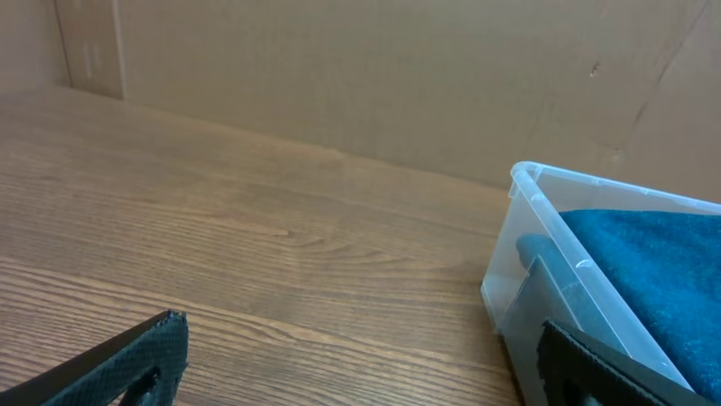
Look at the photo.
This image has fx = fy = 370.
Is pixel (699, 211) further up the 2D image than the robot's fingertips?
yes
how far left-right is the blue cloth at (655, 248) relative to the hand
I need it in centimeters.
right by 21.4
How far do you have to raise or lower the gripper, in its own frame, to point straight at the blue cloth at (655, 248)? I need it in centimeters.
down by 7.4
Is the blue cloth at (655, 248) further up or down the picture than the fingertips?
up
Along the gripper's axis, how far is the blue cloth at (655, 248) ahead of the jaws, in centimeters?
15.3
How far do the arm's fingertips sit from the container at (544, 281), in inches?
8.3
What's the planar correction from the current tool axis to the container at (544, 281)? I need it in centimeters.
right by 13.1 and down by 9.2
